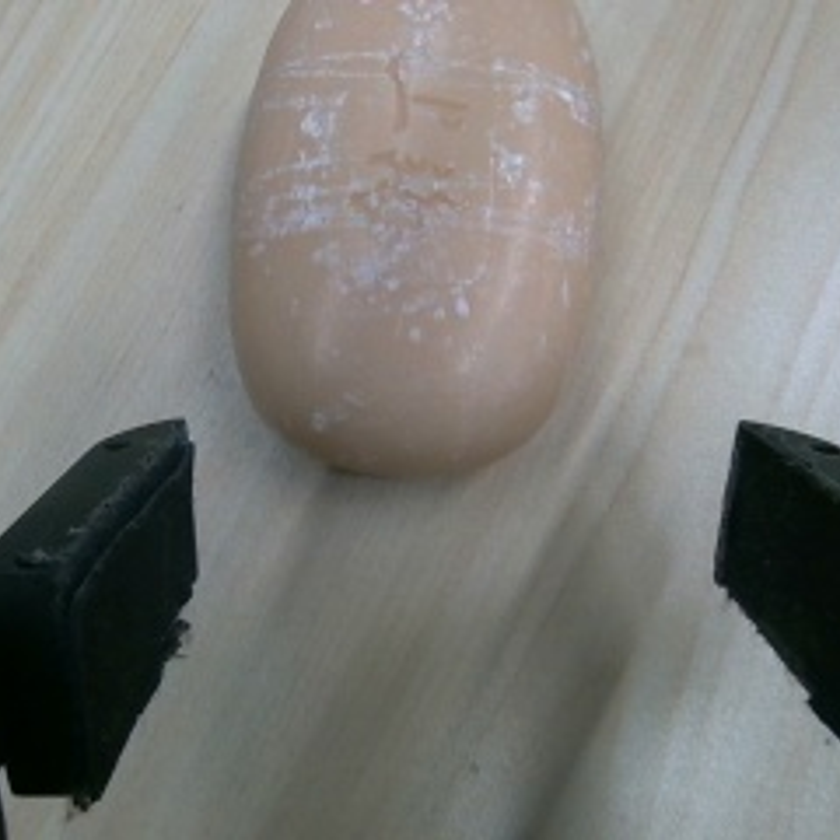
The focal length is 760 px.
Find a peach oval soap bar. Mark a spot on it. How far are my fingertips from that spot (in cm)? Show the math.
Where the fingertips would meet: pixel (457, 470), depth ~ 11.4 cm
Peach oval soap bar: pixel (421, 162), depth ~ 11.2 cm
Ahead = object depth - fingertip depth = 11.2 - 11.4 = -0.2 cm
Right of the fingertips ~ -0.5 cm
Down from the fingertips ~ -4.5 cm
Straight-line distance = sqrt(ahead**2 + right**2 + down**2) = sqrt((-0.2)**2 + (-0.5)**2 + (-4.5)**2) = 4.5 cm
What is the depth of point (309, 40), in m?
0.120
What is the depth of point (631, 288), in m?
0.134
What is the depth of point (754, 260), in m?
0.134
